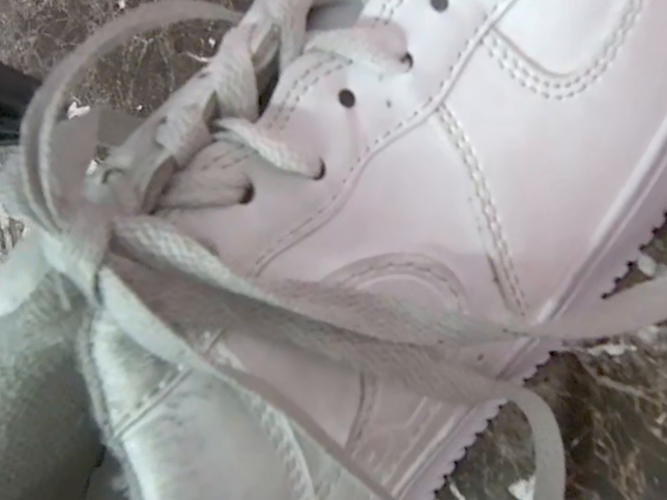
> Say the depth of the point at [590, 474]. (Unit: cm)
17.1
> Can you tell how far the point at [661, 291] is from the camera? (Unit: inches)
6.3
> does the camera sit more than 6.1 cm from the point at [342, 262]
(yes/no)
yes
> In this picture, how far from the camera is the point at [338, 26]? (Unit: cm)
13.4
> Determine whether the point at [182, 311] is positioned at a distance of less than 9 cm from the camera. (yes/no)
no
